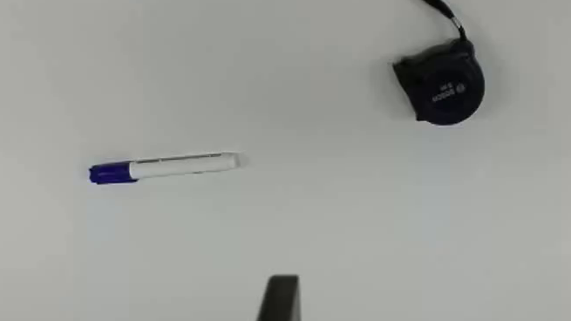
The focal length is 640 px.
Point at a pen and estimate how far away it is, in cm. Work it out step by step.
Pixel: (129, 170)
Opposite edges: (89, 175), (239, 161)
Apparent size = √((239 - 89)² + (175 - 161)²) = 151 px
True size ≈ 13.3 cm
Distance = focal length · true size / apparent size = 640 · 13.3 / 151 = 56.4 cm
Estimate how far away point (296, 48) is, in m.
0.520
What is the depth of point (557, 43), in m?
0.519
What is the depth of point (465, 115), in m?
0.501
